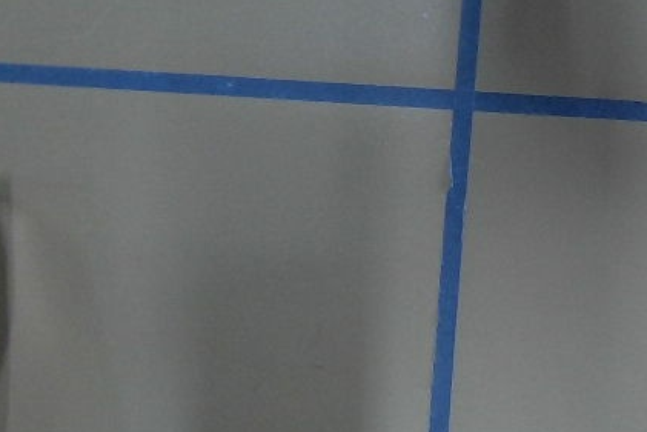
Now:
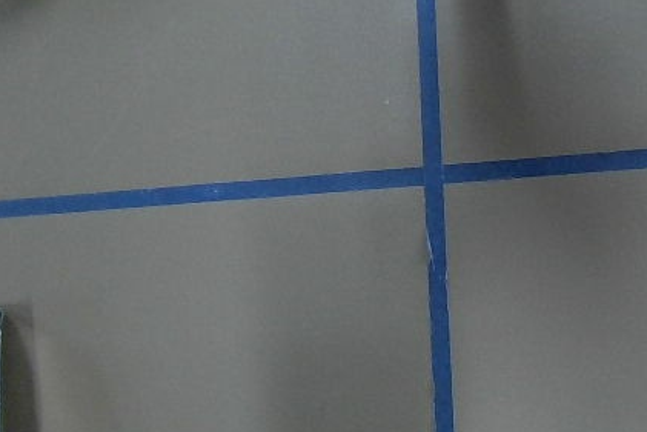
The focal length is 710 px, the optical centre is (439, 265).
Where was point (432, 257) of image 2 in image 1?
[452, 185]
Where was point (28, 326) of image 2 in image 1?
[5, 202]
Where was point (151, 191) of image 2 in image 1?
[157, 74]
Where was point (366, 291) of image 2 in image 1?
[379, 211]
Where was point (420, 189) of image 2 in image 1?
[448, 113]
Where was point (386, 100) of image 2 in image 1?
[423, 13]
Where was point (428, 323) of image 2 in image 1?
[439, 252]
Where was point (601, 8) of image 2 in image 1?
out of view
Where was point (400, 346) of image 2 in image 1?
[408, 272]
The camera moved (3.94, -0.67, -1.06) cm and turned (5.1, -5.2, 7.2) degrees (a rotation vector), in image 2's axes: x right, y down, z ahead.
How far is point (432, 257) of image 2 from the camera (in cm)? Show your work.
Match in image 1: (452, 185)
Lens distortion: small
Without the rotation = (452, 185) rotated by (-5.1, 5.2, -7.2) degrees = (510, 243)
Disparity in x = 510 - 432 = 78 px
Pixels from centre = 510 - 439 = 71 px
Depth = (focal length * move right - pixels from centre * move ahead) / disparity = (710 * 3.94 - 71 * (-1.06)) / 78 = (2797.4 - (-75.26)) / 78 = 2872.66 / 78 = 36.8 cm
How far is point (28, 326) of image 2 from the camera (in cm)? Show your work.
Match in image 1: (5, 202)
Lens distortion: small
Without the rotation = (5, 202) rotated by (-5.1, 5.2, -7.2) degrees = (89, 315)
Disparity in x = 89 - 28 = 61 px
Pixels from centre = 89 - 439 = -350 px
Depth = (focal length * move right - pixels from centre * move ahead) / disparity = (710 * 3.94 - (-350) * (-1.06)) / 61 = (2797.4 - 371) / 61 = 2426.4 / 61 = 39.8 cm
